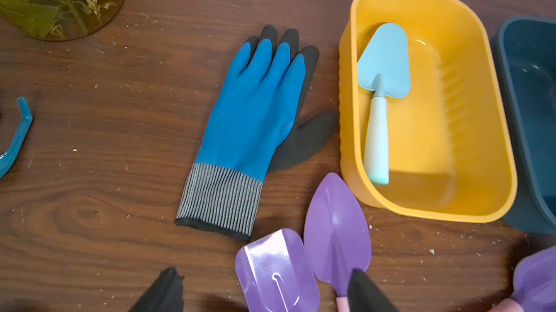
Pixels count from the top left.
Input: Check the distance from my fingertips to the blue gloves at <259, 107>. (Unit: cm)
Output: 21.1 centimeters
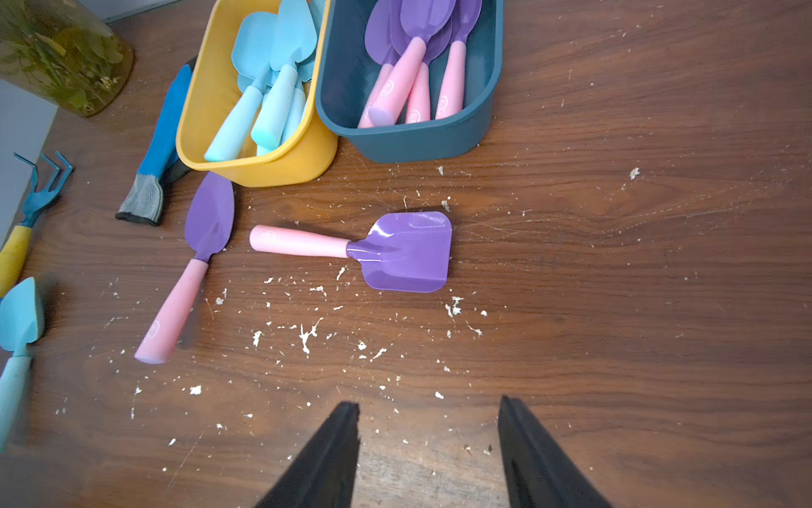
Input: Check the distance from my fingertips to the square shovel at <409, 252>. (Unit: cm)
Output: 17.6 centimeters
